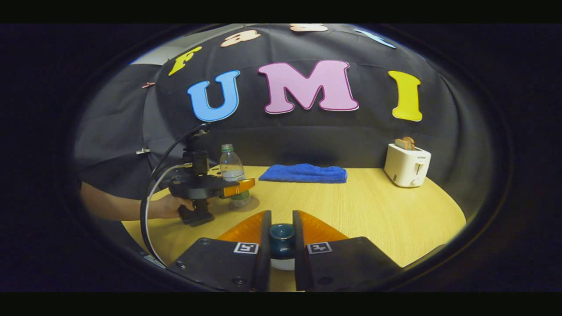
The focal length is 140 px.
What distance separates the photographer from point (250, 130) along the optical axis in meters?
0.63

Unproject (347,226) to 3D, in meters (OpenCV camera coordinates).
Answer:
(0.162, 0.181, 0.286)

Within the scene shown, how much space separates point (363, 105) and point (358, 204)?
0.43 m

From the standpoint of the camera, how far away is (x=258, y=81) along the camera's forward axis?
1.739 ft

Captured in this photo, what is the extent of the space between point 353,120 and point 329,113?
105 mm

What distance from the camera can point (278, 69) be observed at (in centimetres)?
48.8

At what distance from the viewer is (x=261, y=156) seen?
690 millimetres

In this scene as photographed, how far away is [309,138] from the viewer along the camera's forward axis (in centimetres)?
58.6

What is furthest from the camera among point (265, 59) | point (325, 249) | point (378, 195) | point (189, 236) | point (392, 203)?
point (265, 59)

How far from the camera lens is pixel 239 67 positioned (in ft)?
1.71

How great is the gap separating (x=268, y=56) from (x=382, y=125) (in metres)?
0.62

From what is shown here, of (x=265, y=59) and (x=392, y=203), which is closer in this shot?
(x=392, y=203)

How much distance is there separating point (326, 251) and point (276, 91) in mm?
614

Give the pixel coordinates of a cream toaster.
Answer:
(407, 164)

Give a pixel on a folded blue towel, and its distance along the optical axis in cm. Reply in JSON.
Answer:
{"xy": [304, 174], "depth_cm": 58.1}

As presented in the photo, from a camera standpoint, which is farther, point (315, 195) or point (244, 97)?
point (244, 97)

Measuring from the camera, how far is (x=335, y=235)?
0.276 feet

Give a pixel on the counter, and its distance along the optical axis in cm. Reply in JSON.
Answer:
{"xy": [373, 210], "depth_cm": 31.5}

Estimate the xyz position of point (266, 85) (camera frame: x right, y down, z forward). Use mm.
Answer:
(-66, -380, 530)

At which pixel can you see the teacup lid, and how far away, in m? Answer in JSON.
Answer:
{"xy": [282, 235], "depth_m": 0.096}

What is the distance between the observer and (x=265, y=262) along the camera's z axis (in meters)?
0.06
